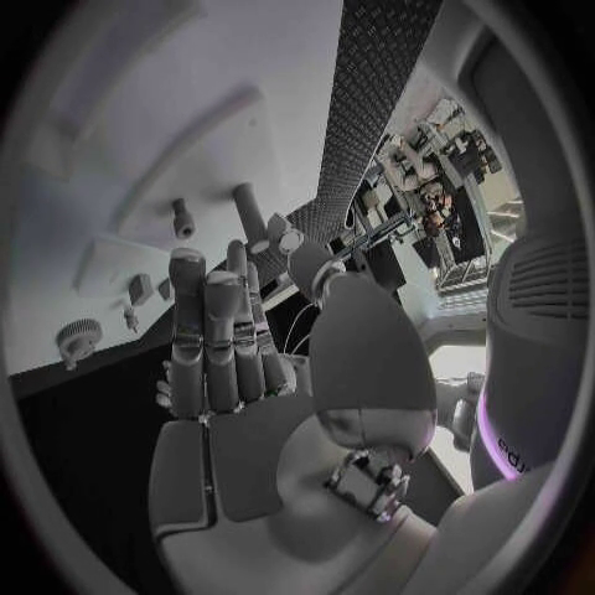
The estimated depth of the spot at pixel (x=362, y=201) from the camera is 1.048 metres.
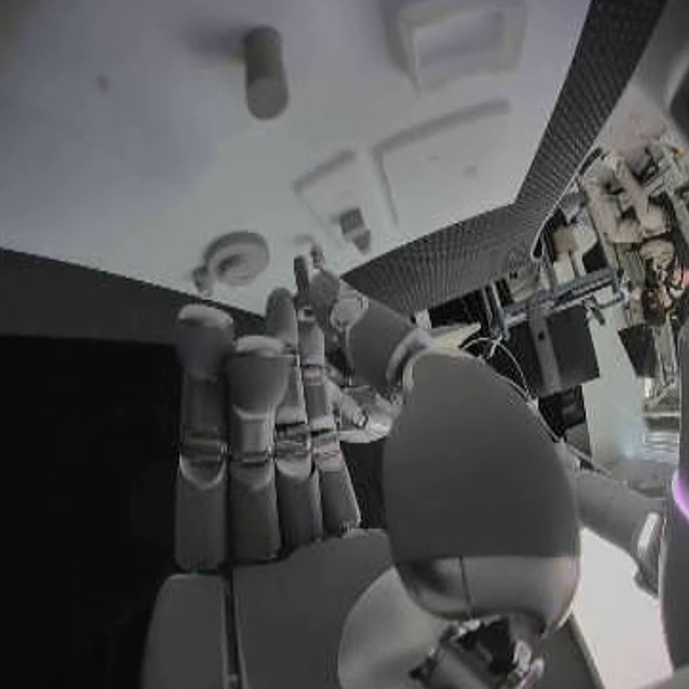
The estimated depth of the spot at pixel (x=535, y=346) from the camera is 1.006 metres.
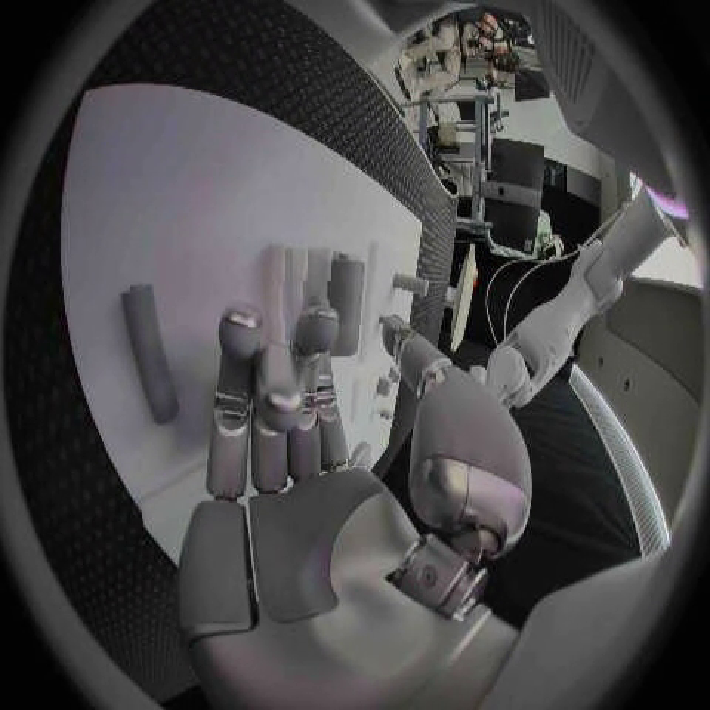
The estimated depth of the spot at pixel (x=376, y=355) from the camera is 0.251 metres.
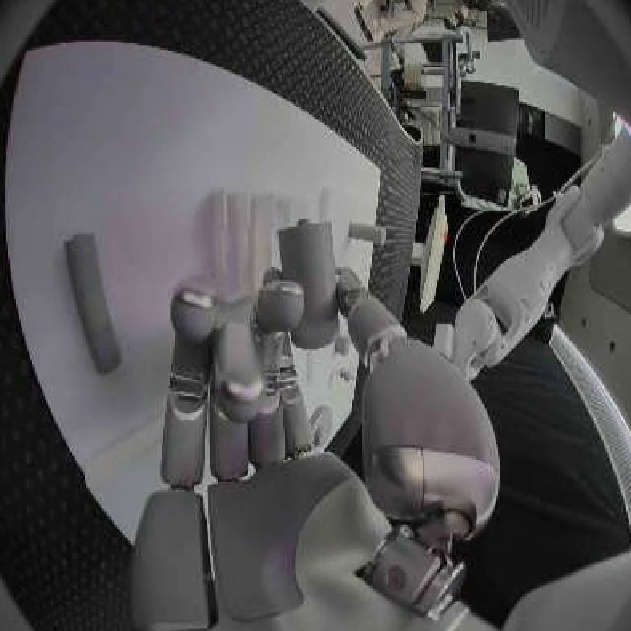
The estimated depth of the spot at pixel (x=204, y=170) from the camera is 0.104 metres.
